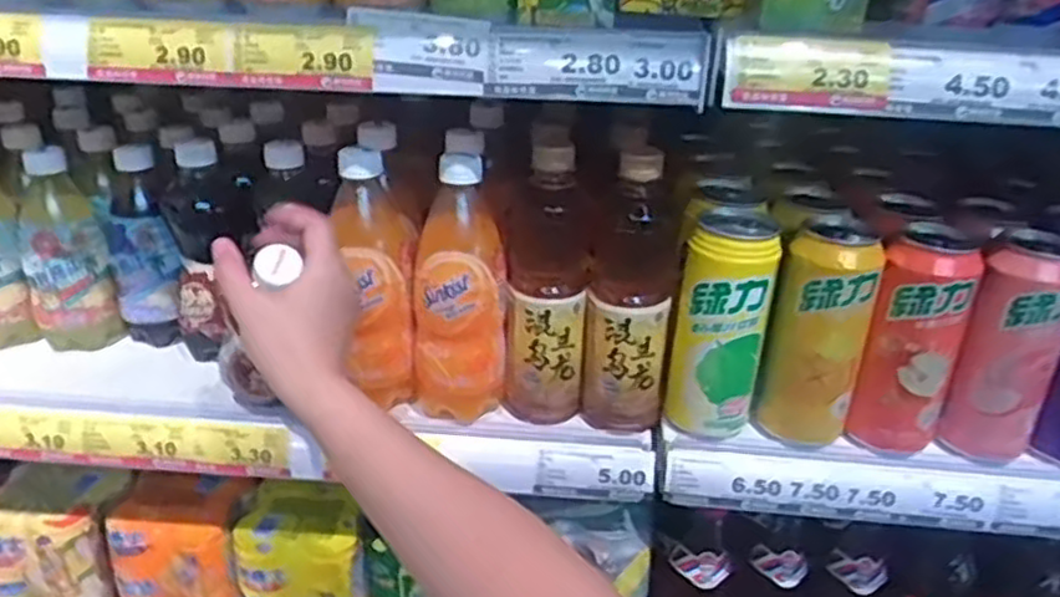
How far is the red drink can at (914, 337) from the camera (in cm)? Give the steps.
Edges: (942, 223), (887, 453)
True size ≈ 17.2 cm
Apparent size = sqrt((942 - 887)^2 + (453 - 223)^2) = 236 px
Focal length ≈ 840 px
Depth = focal length * true size / apparent size = 840 * 17.2 / 236 = 61.2 cm
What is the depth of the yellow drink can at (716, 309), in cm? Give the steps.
Edges: (741, 209), (695, 436)
True size ≈ 17.1 cm
Apparent size = sqrt((741 - 695)^2 + (436 - 209)^2) = 232 px
Depth = focal length * true size / apparent size = 840 * 17.1 / 232 = 61.9 cm
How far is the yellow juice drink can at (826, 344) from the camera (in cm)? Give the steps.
Edges: (845, 215), (790, 444)
True size ≈ 17.1 cm
Apparent size = sqrt((845 - 790)^2 + (444 - 215)^2) = 236 px
Depth = focal length * true size / apparent size = 840 * 17.1 / 236 = 60.9 cm
